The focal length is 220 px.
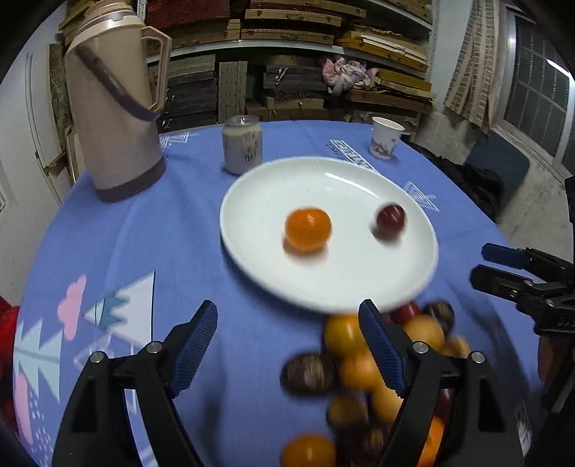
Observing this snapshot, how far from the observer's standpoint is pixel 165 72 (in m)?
0.240

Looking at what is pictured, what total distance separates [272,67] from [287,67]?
8.5 centimetres

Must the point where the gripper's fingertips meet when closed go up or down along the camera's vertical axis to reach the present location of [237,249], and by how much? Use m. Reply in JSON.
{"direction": "up", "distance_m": 0.030}

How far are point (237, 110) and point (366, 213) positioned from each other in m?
1.195

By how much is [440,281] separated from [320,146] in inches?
14.17

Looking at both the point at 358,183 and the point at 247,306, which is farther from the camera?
the point at 358,183

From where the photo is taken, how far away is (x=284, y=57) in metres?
0.939

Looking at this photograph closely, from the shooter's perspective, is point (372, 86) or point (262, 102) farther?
point (262, 102)

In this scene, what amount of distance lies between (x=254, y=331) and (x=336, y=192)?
9.05 inches

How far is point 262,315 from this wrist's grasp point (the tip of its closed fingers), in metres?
0.070

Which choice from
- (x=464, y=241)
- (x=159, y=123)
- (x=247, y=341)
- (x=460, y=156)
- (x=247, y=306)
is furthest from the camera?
(x=460, y=156)

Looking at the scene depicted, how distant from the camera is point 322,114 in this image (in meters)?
1.205

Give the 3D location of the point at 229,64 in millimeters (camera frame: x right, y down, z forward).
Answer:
(-326, -1000, 889)

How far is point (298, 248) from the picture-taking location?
22.1 centimetres

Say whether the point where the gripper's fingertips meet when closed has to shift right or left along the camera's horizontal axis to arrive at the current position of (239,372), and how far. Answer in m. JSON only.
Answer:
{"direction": "left", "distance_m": 0.039}

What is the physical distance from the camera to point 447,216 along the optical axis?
31.6 centimetres

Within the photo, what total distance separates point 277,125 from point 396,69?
128.3 centimetres

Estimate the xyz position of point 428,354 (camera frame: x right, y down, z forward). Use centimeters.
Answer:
(5.3, 4.1, 6.4)

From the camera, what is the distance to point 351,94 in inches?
41.05

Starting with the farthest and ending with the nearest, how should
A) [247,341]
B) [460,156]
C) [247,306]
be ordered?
1. [460,156]
2. [247,306]
3. [247,341]

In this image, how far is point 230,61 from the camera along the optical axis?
901 mm

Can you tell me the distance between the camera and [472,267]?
241mm

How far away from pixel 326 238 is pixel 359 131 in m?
0.494

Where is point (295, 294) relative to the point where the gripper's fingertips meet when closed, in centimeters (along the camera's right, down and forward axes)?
(0.6, 0.4, 3.6)

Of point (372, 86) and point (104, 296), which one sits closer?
point (104, 296)

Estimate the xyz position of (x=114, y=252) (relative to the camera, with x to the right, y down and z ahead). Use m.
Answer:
(-0.227, 0.010, 0.222)

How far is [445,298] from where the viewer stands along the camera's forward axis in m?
0.207
